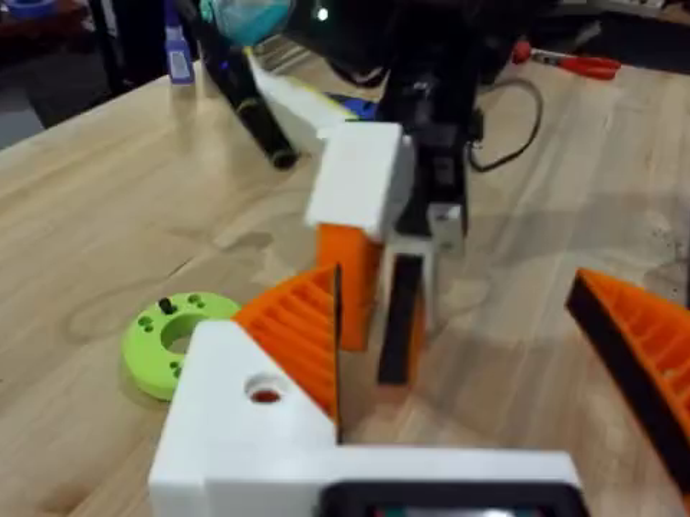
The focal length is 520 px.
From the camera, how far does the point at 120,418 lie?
0.33m

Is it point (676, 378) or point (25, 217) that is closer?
point (676, 378)

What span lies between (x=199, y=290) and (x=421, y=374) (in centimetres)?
19.1

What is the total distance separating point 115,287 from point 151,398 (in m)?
0.12

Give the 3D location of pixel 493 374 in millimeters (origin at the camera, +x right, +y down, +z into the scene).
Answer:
(105, 82, 371)

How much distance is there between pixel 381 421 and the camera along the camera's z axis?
1.109 feet

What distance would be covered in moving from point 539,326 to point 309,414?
0.34m

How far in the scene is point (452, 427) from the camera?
337 mm

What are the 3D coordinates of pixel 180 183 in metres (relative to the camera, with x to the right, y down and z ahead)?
(-0.175, -0.080, 0.551)

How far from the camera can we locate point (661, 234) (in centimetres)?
50.5

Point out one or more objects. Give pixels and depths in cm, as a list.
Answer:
- desk (45,246): 46.4 cm
- disc (173,341): 37.6 cm

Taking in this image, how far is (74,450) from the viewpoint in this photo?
1.032 ft

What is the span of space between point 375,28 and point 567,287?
278mm

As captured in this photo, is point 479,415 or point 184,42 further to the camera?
point 184,42

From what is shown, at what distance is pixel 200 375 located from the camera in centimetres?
11.2

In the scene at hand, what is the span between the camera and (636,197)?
556 mm

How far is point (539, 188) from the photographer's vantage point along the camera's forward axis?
1.848ft

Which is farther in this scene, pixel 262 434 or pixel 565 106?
pixel 565 106
